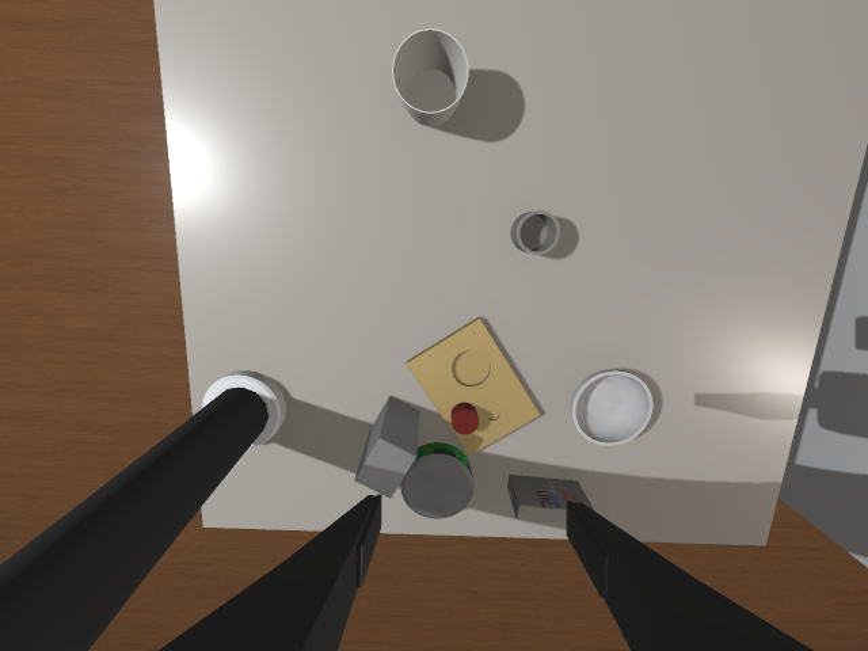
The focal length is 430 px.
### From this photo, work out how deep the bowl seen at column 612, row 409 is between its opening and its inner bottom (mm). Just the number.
26

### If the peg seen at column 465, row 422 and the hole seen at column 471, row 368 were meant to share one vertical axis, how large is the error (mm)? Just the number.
57

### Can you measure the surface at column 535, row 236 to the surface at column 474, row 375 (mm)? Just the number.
169

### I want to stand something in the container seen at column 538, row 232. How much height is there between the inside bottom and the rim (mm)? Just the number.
33

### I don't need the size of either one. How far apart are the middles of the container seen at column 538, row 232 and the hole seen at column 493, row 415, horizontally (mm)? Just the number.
211

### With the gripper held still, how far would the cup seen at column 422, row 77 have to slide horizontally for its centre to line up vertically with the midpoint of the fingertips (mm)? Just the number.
223

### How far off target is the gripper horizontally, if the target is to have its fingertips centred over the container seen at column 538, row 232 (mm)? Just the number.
129

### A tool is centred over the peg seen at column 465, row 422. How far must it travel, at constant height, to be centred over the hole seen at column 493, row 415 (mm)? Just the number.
34

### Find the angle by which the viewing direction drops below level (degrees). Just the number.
77

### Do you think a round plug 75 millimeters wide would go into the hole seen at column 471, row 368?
No.

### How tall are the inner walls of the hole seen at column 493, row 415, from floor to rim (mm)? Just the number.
4

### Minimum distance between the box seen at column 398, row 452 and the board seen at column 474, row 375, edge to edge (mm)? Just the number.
21

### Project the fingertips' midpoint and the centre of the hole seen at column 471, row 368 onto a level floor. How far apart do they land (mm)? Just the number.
67

